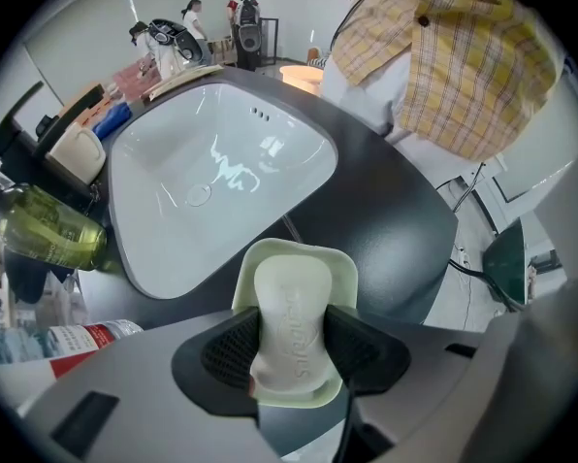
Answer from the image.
Prompt: What is the depth value of the point at (352, 181), in cm?
Response: 17.7cm.

Prompt: Which is closer: the point at (351, 185), the point at (195, 311)?
Response: The point at (195, 311).

Prompt: i need the depth for the point at (396, 244)
In cm, please.
Response: 15.0cm.

Prompt: How far off is the point at (359, 257) from whoever took this picture, in cm?
Response: 14.3cm.

Prompt: What's the range from the camera to the point at (360, 206), in cm?
Response: 16.4cm.

Prompt: Give me the depth of the point at (329, 233). In cm, please.
Response: 15.0cm.

